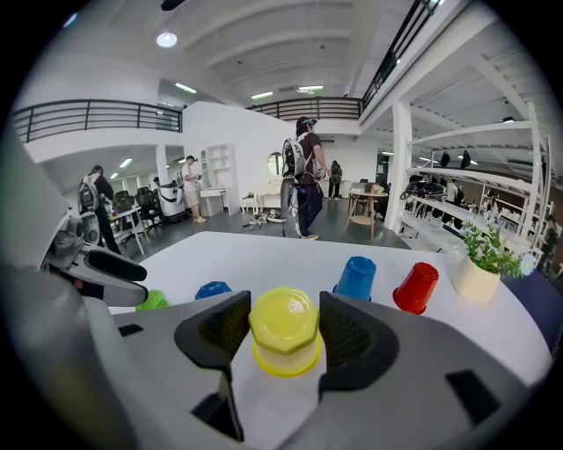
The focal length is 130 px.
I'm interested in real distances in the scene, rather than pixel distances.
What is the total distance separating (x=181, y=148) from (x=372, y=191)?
609.6cm

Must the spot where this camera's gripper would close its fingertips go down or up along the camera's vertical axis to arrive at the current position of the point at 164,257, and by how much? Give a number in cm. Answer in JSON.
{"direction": "down", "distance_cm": 5.2}

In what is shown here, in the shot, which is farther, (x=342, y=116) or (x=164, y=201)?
(x=342, y=116)

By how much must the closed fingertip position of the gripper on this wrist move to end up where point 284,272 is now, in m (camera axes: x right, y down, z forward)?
(0.008, 0.056, 0.196)

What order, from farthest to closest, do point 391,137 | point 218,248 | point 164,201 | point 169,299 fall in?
1. point 391,137
2. point 164,201
3. point 218,248
4. point 169,299

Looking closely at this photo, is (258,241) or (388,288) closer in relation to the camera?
(388,288)

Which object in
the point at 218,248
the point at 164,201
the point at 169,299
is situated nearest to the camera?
the point at 169,299

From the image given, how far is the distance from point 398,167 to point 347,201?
2824 mm

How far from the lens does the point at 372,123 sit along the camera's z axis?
2.639 m

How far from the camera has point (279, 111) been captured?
13.296ft

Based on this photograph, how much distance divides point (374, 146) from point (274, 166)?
4446 mm

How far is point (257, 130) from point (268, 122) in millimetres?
364

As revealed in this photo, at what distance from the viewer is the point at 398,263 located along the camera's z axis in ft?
0.958

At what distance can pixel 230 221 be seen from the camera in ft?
10.225

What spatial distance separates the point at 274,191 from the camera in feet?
10.375

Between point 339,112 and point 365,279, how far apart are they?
5563 mm

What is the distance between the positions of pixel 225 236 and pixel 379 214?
12.877 ft

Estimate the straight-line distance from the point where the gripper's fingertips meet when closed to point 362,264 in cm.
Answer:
15.9

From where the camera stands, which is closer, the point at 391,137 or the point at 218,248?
the point at 218,248

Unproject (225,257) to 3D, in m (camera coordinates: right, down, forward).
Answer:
(-0.172, 0.090, 0.367)

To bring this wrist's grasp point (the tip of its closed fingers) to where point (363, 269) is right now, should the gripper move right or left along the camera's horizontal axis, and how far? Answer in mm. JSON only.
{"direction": "right", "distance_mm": 130}

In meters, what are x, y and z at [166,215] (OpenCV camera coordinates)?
(-3.263, -0.298, 2.987)

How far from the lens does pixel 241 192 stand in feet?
12.432

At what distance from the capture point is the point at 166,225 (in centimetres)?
312.4

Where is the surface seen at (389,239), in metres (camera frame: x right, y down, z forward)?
(1.759, 0.219, 1.895)

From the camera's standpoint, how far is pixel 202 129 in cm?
325.2

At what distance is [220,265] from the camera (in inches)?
12.94
